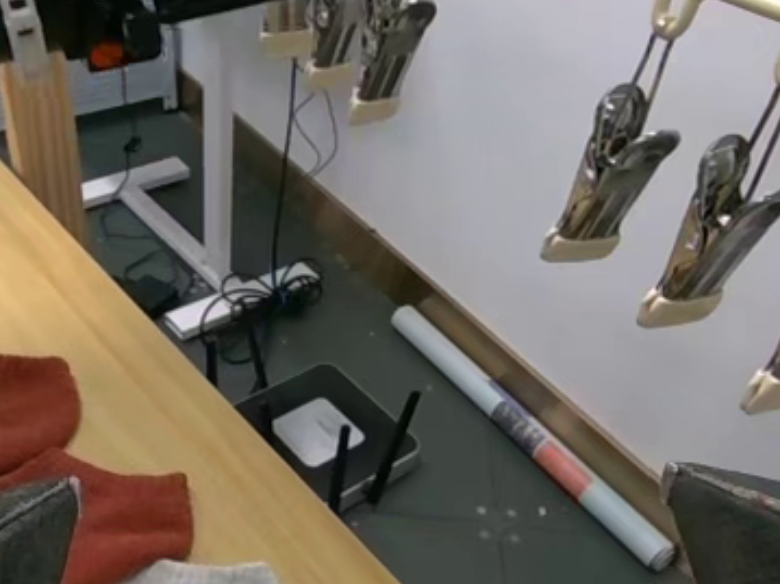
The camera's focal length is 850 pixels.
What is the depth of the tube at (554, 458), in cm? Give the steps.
Real span ≈ 59.5 cm
Edge pixels: (395, 312), (669, 563)
Span in pixels = √((669 − 395)² + (563 − 312)²) = 372 px
Depth = focal length × real span ÷ span in pixels = 850 × 59.5 ÷ 372 = 136.0 cm
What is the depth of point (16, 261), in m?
0.53
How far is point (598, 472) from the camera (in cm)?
123.8
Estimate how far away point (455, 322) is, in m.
1.41
